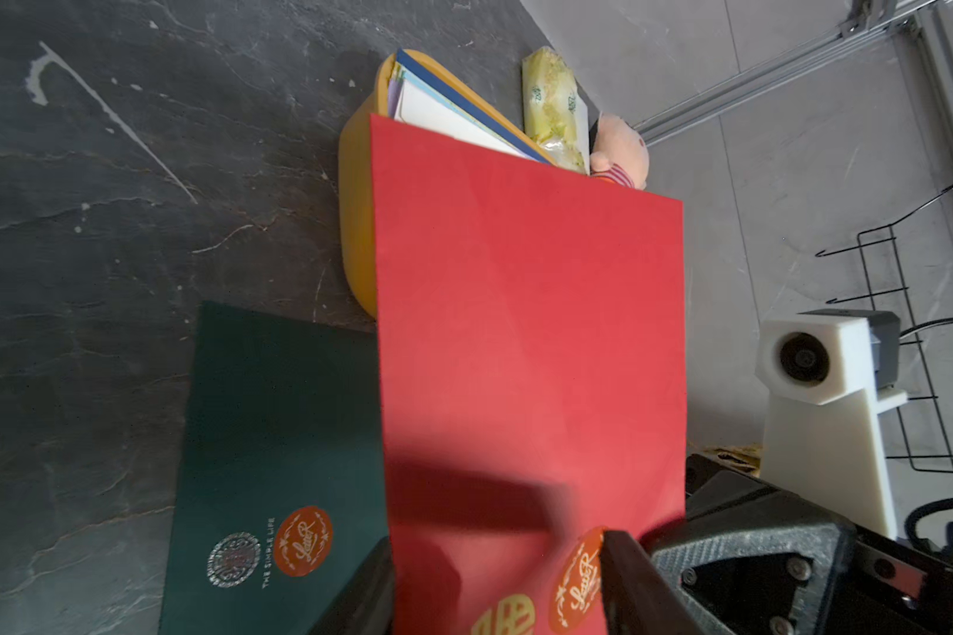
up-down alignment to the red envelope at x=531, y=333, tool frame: 4.5 centimeters up
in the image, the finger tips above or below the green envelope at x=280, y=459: below
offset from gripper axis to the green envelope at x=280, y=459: 11.4 centimeters to the left / 5.4 centimeters down
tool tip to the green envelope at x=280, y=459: 15.5 centimeters
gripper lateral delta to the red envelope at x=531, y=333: 0.7 centimeters to the right
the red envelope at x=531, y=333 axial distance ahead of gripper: 2.5 centimeters
